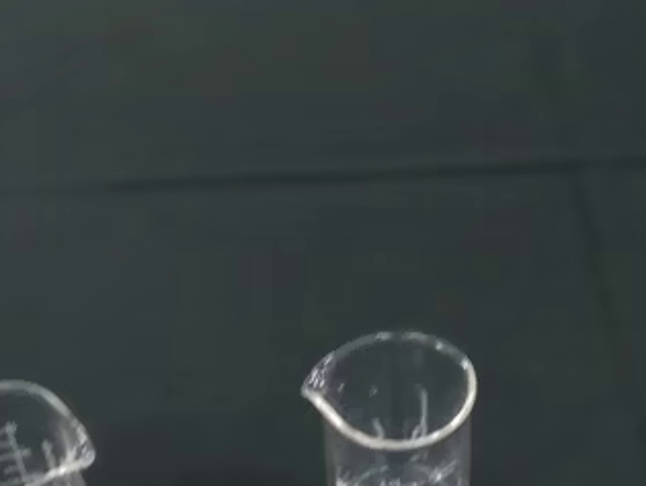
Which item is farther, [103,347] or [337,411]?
[103,347]

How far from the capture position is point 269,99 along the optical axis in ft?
2.836

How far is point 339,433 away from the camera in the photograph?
0.526 metres

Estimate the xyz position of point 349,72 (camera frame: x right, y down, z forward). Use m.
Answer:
(0.019, -0.121, 0.883)

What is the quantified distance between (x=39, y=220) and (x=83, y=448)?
28.0 cm

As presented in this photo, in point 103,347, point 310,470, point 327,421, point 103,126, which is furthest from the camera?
point 103,126

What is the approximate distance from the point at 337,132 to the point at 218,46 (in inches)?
5.56

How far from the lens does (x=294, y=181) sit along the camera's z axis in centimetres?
79.5

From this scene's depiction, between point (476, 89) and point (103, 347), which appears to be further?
point (476, 89)

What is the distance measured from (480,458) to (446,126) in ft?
0.920

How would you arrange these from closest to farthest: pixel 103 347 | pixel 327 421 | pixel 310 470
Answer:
pixel 327 421 → pixel 310 470 → pixel 103 347

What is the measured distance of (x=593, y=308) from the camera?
69.5 centimetres

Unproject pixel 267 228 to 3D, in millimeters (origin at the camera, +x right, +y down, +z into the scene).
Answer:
(-34, -9, 761)

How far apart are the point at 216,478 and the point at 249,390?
0.059 metres

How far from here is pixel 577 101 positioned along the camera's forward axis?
84.4 centimetres

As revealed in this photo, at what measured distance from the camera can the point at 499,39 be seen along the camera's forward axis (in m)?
0.905

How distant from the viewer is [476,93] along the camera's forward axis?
858mm

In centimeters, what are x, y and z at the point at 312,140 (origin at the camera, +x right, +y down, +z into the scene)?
(-0.7, -6.8, 82.6)

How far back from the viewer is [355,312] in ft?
2.307

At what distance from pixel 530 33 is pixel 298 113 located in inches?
7.51

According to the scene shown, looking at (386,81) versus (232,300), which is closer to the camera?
(232,300)

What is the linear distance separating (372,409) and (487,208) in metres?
0.237

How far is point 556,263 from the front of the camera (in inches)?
28.51
